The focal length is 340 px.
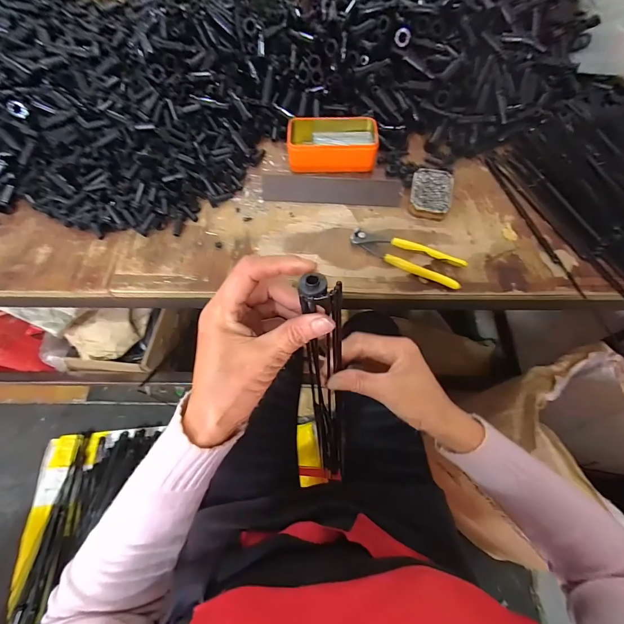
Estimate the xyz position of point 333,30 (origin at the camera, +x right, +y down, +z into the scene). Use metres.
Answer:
(0.037, -0.492, 0.589)

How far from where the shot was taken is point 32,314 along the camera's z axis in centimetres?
71.8

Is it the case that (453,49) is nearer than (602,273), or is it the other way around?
(602,273)

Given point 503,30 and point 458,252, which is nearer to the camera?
point 458,252

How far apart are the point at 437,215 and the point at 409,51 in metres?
0.31

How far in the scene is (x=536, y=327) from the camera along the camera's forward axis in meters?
1.00

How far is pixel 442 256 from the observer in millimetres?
479

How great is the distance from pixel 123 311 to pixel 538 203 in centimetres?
98.0

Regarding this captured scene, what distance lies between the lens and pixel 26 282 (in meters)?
0.47

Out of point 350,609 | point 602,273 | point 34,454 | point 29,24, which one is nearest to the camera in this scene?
point 350,609

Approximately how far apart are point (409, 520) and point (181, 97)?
0.71 meters

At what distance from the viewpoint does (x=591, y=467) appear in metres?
0.67

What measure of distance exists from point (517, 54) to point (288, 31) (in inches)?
15.79

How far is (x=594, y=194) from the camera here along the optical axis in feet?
1.62

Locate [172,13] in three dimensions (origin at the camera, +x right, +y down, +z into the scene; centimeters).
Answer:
(-24.3, -51.9, 58.6)

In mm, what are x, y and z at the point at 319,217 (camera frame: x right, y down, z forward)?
(11, -148, 524)

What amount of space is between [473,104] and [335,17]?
0.28 meters

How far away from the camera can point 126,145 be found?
1.687 ft

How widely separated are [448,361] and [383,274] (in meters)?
0.77

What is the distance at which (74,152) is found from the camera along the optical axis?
526 mm

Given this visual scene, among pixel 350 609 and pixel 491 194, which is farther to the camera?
pixel 491 194

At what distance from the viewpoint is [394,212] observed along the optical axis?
531mm

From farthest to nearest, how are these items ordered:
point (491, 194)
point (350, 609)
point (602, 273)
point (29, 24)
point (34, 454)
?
point (34, 454) → point (29, 24) → point (491, 194) → point (602, 273) → point (350, 609)
